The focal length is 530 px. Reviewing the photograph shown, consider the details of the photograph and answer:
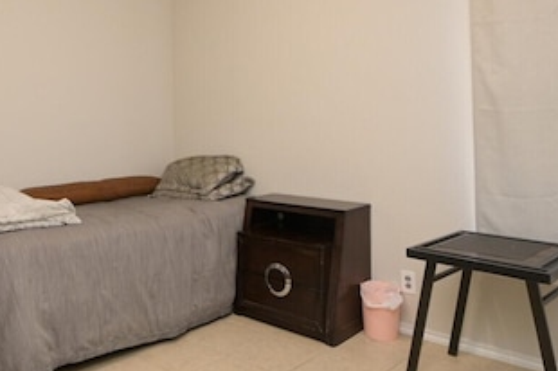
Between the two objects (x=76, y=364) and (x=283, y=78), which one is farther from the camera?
(x=283, y=78)

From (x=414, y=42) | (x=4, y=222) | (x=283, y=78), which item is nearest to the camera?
(x=4, y=222)

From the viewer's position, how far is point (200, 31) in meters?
3.80

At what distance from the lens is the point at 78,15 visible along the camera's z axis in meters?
3.32

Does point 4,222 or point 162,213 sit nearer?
point 4,222

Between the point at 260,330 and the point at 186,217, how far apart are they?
0.73 meters

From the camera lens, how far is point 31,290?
2.27 metres

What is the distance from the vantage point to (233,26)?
359 centimetres

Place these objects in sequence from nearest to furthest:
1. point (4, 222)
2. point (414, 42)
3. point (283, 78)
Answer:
point (4, 222) → point (414, 42) → point (283, 78)

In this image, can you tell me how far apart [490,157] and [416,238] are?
1.92 ft

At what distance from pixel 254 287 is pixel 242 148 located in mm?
965

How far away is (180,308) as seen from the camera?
2891 millimetres

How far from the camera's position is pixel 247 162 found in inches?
143

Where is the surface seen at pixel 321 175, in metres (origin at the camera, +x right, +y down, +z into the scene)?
(0.24, -0.07, 3.28)

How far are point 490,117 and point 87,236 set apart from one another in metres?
1.99

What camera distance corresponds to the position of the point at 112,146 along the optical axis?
11.9 feet

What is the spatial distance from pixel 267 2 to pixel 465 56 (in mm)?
1345

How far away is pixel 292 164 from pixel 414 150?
814 millimetres

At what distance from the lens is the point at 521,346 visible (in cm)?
270

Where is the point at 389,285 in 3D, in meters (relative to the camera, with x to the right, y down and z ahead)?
(0.57, 0.51, 3.01)

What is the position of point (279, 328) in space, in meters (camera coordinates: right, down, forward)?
(-0.01, 0.76, 3.06)

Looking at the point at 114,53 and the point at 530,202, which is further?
the point at 114,53

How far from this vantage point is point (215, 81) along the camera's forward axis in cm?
375
